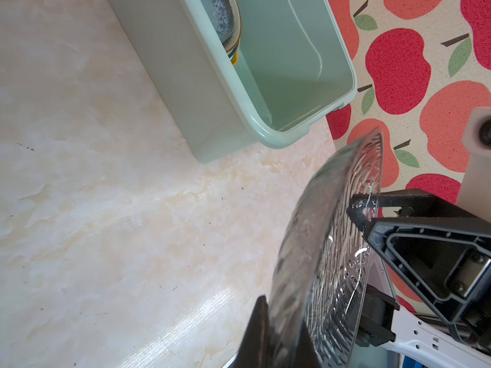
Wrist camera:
Relative to the gripper's fingertips, the bin at <261, 101> is positioned 24 mm to the left, 1 mm up and 446 mm forward.
